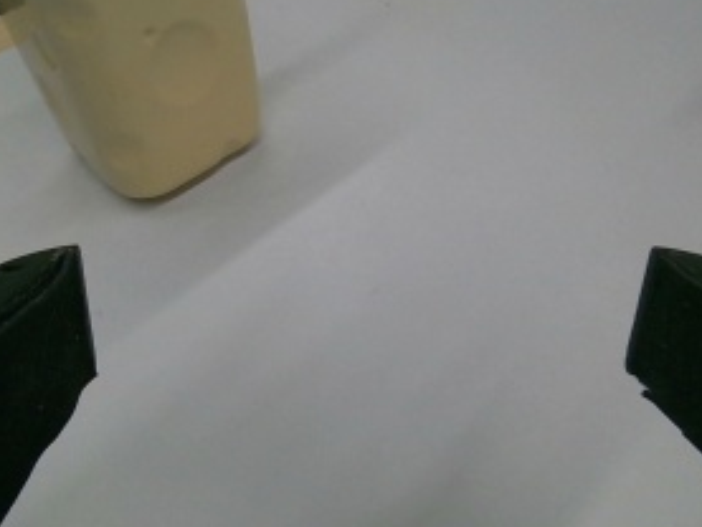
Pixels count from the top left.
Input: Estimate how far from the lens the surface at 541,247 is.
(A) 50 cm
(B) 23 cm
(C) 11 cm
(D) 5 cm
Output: (B) 23 cm
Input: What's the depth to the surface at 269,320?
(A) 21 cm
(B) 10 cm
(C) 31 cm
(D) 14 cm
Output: (A) 21 cm
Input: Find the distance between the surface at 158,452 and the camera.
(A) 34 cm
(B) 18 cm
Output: (B) 18 cm
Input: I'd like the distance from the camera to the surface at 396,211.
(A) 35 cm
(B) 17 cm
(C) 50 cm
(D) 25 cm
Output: (D) 25 cm
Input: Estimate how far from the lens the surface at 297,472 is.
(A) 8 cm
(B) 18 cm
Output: (B) 18 cm
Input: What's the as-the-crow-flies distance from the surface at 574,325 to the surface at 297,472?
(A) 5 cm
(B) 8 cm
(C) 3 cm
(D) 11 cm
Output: (D) 11 cm
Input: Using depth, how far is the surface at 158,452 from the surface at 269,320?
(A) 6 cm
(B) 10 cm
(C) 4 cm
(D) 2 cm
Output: (A) 6 cm
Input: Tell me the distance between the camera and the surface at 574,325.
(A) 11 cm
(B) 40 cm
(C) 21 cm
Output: (C) 21 cm
